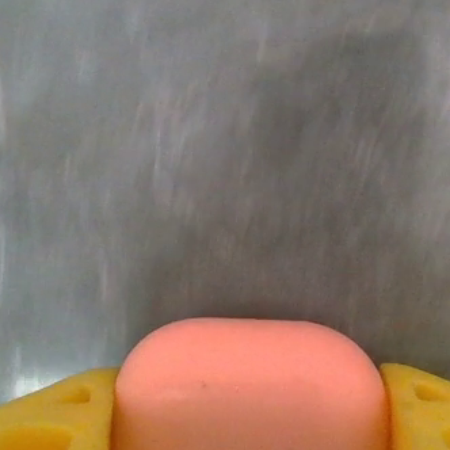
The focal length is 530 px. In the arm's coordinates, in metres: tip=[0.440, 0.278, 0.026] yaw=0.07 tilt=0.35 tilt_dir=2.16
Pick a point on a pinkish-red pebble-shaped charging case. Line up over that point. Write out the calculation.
Pinkish-red pebble-shaped charging case: at (250, 397)
Where the gripper would land: (257, 395)
Error right in the picture ≈ 0.003 m
Error up in the picture ≈ 0.010 m
Picture right, in the arm's axes = (cos(yaw), sin(yaw)) = (cos(0.07), sin(0.07)) = (0.998, 0.070)
Picture up, in the arm's axes = (-sin(yaw), cos(yaw)) = (-0.070, 0.998)
Move = error right × picture right + error up × picture up = 0.003 × (0.998, 0.070) + 0.010 × (-0.070, 0.998) = (0.002, 0.010) m
Goal = tip + move = (0.440, 0.278) + (0.002, 0.010) = (0.442, 0.288) m
Distance to move = √(0.002² + 0.010²) = 0.010 m
Lined up before moving (within 0.02 m)? 0.010 < 0.02, so yes
